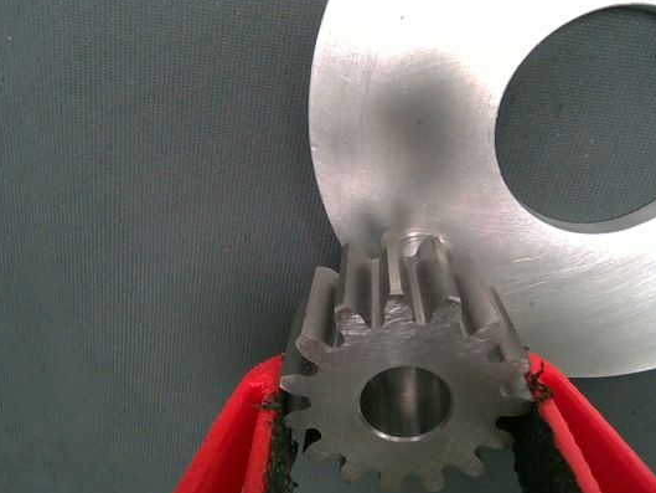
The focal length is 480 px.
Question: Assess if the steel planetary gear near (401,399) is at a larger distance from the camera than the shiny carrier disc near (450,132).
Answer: No.

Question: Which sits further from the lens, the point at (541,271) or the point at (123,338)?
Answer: I'd go with the point at (123,338).

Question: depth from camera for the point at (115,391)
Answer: 167 millimetres.

